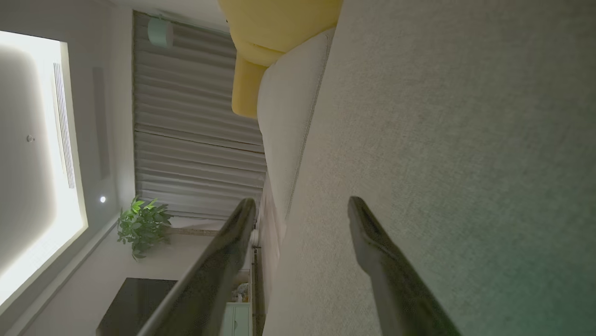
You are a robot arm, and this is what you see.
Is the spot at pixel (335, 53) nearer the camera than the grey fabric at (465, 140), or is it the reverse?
the grey fabric at (465, 140)
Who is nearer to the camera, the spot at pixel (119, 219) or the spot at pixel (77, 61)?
the spot at pixel (77, 61)
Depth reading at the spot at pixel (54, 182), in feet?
7.3 feet
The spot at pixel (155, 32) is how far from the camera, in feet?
8.2 feet
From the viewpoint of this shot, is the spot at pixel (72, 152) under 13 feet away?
yes
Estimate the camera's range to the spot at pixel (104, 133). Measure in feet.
10.1 feet
